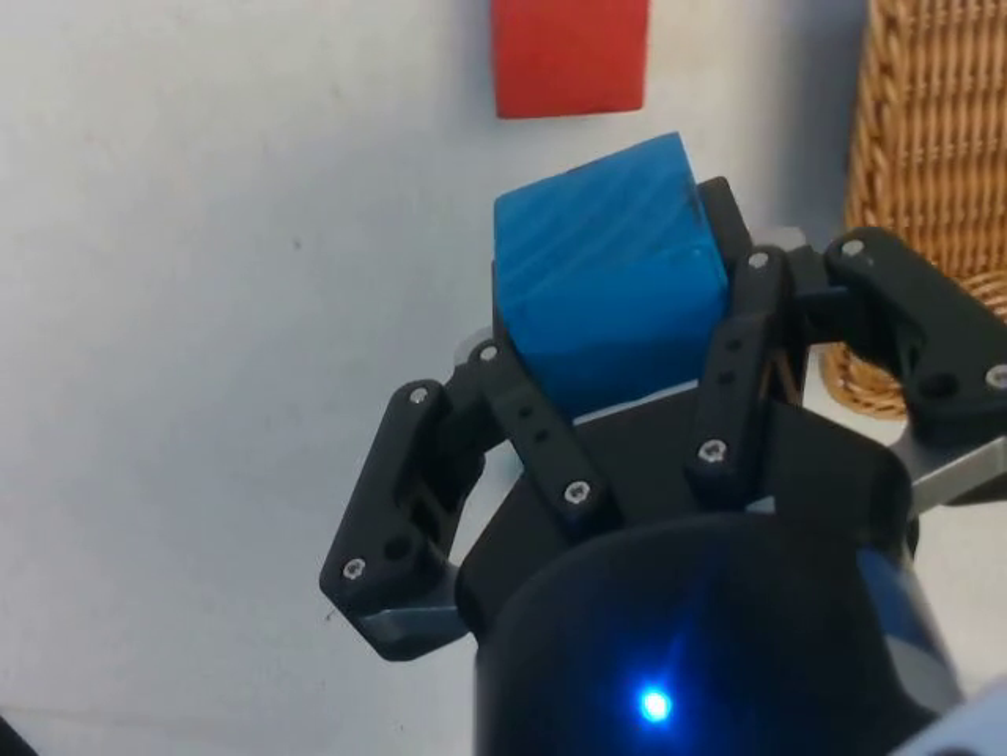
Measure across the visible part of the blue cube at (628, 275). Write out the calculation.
Real size: about 4.1 cm
Edges: (503, 321), (716, 244)
Size in pixels = sqrt((716 - 503)^2 + (321 - 244)^2) = 226 px
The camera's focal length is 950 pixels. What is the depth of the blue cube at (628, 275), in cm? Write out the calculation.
Depth = focal length * real size / size in pixels = 950 * 4.1 / 226 = 17.2 cm
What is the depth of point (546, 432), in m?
0.154
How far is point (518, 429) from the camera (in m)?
0.155
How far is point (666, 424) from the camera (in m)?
0.152
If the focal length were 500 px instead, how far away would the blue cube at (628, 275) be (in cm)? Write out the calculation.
Depth = focal length * real size / size in pixels = 500 * 4.1 / 226 = 9.1 cm
